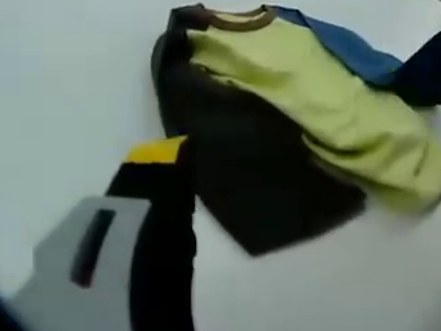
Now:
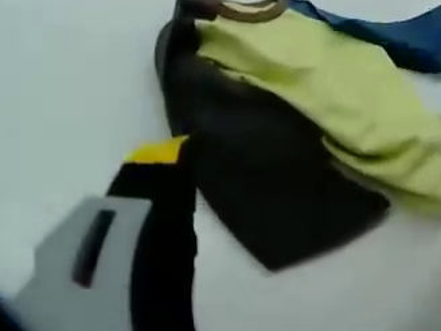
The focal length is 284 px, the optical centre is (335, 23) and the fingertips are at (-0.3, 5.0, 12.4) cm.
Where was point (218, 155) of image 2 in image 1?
[208, 153]
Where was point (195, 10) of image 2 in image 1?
[188, 21]
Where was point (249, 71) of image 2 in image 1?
[237, 76]
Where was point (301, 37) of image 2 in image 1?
[288, 43]
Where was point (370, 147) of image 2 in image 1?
[347, 143]
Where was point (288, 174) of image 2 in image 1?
[270, 168]
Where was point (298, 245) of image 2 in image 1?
[279, 233]
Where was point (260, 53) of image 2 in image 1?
[248, 59]
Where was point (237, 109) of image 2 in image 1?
[225, 111]
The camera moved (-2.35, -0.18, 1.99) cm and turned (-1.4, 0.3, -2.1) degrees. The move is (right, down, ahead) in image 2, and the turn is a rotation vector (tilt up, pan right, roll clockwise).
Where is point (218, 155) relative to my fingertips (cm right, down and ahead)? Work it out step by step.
Match in image 1: (208, 153)
Lens distortion: too large to triangulate
Estimated depth: about 17.8 cm
Right of the camera: about -8.5 cm
Down from the camera: about 9.6 cm
From the fingertips = (right, down, depth) - fingertips = (-8.5, 9.6, 17.8) - (-0.3, 5.0, 12.4) = (-8.2, 4.6, 5.4) cm
Between the fingers? no
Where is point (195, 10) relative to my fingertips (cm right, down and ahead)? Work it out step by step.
Match in image 1: (188, 21)
Lens distortion: too large to triangulate
Estimated depth: about 31.7 cm
Right of the camera: about -17.0 cm
Down from the camera: about -1.6 cm
From the fingertips = (right, down, depth) - fingertips = (-17.0, -1.6, 31.7) - (-0.3, 5.0, 12.4) = (-16.7, -6.6, 19.3) cm
Between the fingers? no
